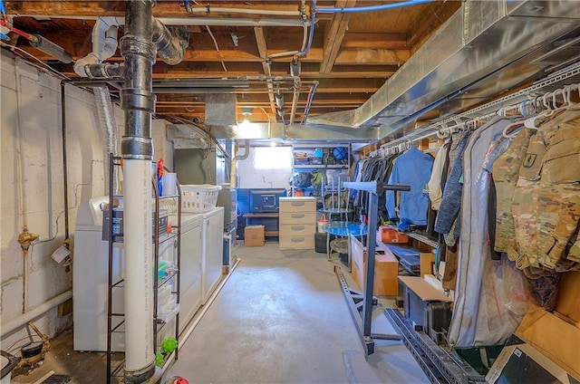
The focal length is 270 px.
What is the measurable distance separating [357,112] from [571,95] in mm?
2120

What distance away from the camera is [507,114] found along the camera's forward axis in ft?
6.06

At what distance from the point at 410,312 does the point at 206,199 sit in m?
2.27

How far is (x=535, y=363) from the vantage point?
1370 millimetres

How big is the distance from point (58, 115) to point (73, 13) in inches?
47.7

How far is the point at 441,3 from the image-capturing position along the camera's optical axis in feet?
5.29

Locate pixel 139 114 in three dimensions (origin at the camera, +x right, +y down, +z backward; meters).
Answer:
(-0.77, -0.40, -1.36)

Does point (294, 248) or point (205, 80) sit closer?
point (205, 80)

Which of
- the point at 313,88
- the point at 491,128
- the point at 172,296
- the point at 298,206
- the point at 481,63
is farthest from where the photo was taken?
the point at 298,206

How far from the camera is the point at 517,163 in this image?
4.50 ft

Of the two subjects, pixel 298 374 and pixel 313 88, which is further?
pixel 313 88

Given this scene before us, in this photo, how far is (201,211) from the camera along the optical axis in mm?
2809

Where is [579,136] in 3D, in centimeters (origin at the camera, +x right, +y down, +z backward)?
(121, -23, -112)

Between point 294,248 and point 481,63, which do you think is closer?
point 481,63

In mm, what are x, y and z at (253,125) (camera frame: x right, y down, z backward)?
(-572, -1037, -4145)

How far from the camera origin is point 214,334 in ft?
7.49

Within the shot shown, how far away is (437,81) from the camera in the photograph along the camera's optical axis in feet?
5.68

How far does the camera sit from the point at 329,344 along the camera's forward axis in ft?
7.07

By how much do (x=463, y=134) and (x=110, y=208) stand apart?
8.09 feet

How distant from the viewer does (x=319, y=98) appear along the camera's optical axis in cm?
329

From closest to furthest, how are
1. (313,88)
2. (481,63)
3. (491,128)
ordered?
1. (481,63)
2. (491,128)
3. (313,88)

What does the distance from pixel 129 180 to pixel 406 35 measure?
214cm

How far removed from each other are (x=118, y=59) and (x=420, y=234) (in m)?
3.19
